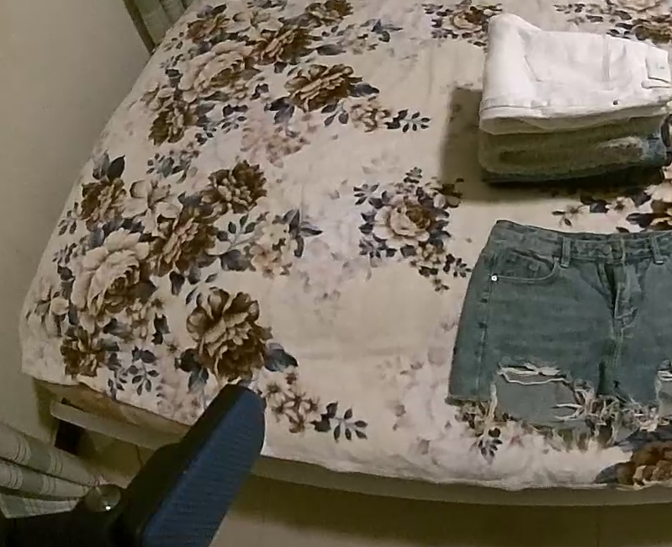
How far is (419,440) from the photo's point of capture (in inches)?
30.95

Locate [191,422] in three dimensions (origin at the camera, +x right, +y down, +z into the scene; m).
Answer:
(-0.280, 0.275, 0.914)

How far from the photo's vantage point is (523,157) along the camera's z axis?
829mm

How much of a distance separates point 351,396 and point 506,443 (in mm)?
264

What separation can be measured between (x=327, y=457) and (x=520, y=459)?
0.31 m

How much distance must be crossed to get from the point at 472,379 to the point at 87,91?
1.57 m

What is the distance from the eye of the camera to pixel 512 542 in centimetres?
105.6

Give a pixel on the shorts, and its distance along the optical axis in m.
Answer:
(599, 317), 0.759 m

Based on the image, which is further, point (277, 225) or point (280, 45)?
point (280, 45)

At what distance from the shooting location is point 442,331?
847 mm

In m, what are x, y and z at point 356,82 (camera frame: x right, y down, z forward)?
(0.035, -0.453, 1.177)

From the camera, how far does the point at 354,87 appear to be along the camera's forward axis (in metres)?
1.17

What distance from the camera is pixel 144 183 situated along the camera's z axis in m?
1.21

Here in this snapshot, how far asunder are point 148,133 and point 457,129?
82.0 centimetres

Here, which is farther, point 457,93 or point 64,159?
point 64,159

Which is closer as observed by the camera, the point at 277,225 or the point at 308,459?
the point at 308,459

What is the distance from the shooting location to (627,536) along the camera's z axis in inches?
38.27

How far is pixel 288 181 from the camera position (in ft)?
3.55
